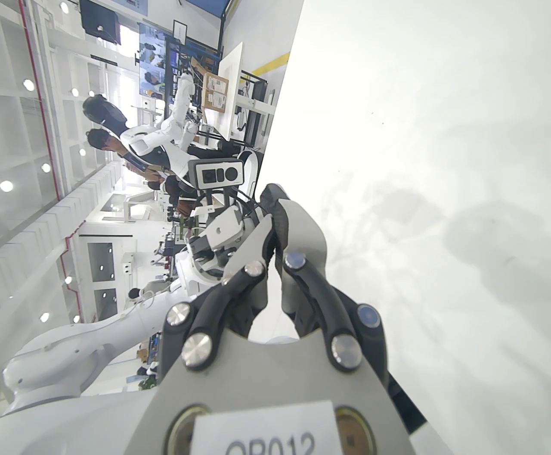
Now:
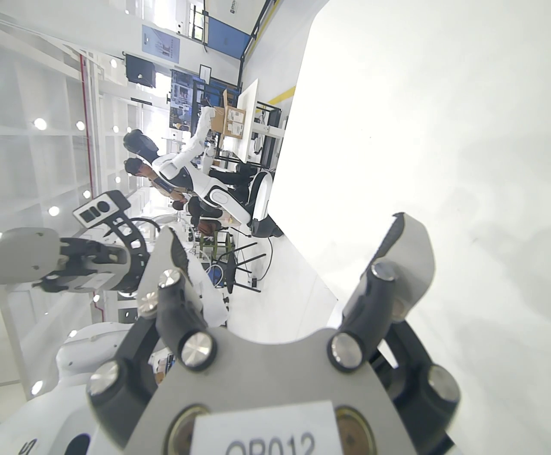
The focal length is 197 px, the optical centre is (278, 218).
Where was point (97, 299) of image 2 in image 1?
[69, 281]
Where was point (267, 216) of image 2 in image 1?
[251, 198]
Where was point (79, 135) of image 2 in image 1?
[29, 97]
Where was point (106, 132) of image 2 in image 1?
[64, 96]
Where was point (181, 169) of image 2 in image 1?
[156, 147]
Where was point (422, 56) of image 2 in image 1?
[460, 25]
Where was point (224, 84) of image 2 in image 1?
[202, 47]
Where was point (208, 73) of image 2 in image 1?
[183, 32]
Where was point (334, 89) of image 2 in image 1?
[339, 61]
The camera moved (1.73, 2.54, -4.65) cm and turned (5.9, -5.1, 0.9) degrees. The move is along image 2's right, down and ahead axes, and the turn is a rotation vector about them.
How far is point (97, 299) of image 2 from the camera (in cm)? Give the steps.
Match in image 1: (69, 281)
Lens distortion: too large to triangulate
Depth by eye ≈ 472.8 cm
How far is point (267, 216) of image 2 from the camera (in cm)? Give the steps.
Match in image 1: (251, 198)
Lens distortion: small
Without the rotation = (251, 198) rotated by (-5.9, 5.1, -0.9) degrees = (269, 219)
Shift in y = 219 − 216 = 3 px, too small to triangulate
Depth by eye ≈ 191.6 cm
